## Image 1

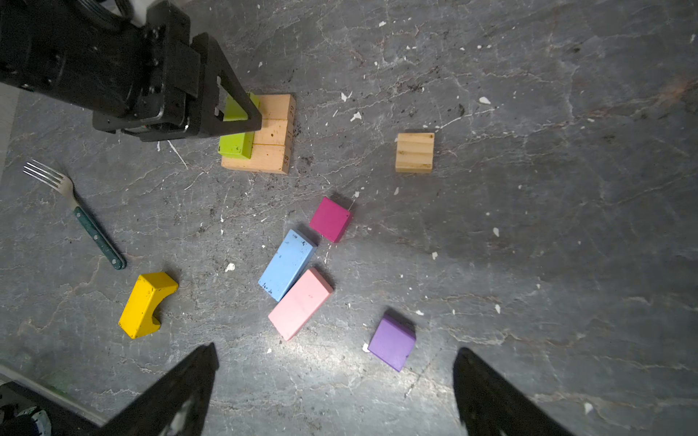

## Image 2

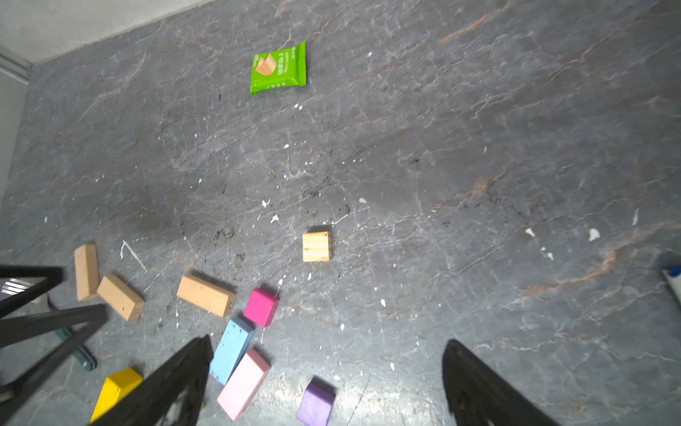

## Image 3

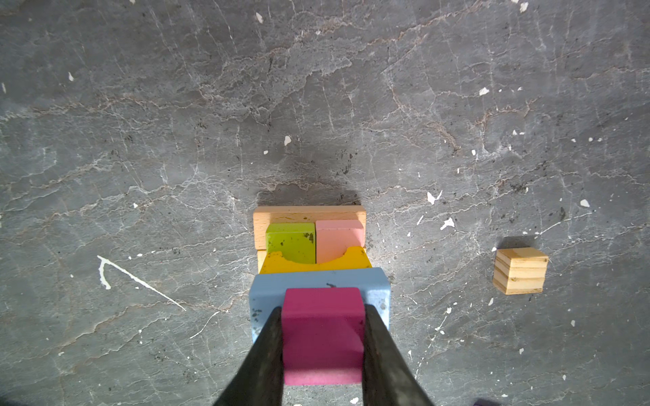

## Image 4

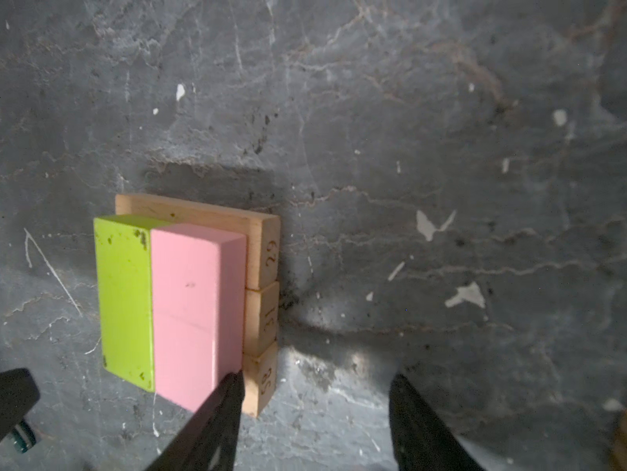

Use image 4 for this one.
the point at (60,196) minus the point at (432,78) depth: 7.7 cm.
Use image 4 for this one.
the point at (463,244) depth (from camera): 8.1 cm.
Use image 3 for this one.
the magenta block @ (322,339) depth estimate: 8.0 cm.
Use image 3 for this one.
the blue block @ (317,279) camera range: 10.2 cm.
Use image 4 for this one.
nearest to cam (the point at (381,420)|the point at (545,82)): The point at (545,82).
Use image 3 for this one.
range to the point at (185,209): 15.9 cm.
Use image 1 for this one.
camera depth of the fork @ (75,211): 33.1 cm.
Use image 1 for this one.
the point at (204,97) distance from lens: 16.8 cm.
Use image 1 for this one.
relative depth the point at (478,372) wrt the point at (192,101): -8.3 cm.
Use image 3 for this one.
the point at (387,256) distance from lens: 17.6 cm.
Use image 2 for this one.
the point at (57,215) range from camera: 41.8 cm.
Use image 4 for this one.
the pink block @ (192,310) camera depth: 8.6 cm.
